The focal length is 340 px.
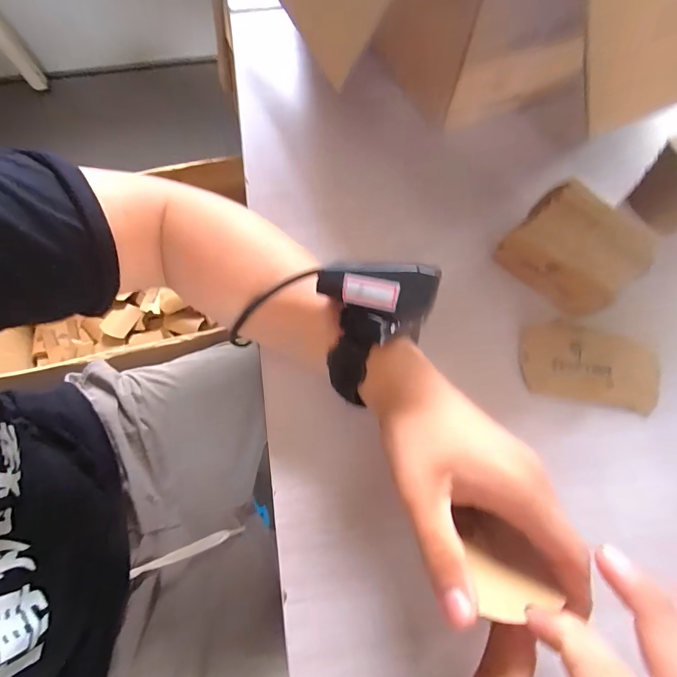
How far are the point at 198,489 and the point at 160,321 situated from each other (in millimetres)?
483

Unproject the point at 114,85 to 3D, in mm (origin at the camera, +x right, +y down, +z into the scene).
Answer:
(-1035, -1173, 1584)

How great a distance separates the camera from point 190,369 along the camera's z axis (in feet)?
1.563

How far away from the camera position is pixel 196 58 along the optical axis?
58.61 inches

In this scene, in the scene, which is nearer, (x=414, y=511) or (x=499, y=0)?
(x=414, y=511)

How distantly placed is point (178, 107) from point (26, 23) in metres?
0.565

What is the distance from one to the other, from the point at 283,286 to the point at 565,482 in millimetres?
250

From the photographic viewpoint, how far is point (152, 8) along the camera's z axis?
1.267 meters

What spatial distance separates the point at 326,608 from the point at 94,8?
1.992 metres

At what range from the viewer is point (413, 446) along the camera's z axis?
193 millimetres

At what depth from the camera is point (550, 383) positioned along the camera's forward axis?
282mm

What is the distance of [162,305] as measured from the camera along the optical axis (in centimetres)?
75.5

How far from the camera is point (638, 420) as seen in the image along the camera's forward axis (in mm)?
270

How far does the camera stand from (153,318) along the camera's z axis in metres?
0.792

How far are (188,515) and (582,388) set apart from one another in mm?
454

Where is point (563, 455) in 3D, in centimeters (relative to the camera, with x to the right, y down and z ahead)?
(17.1, 8.9, 26.0)

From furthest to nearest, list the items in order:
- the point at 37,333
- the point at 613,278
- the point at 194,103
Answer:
the point at 194,103
the point at 37,333
the point at 613,278

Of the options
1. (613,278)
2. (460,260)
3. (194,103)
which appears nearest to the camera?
(613,278)

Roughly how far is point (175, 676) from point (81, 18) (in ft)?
6.677

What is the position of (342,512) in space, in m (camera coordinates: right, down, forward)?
(0.003, 0.129, 0.254)

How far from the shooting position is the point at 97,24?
1.344m

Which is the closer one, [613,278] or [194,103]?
[613,278]
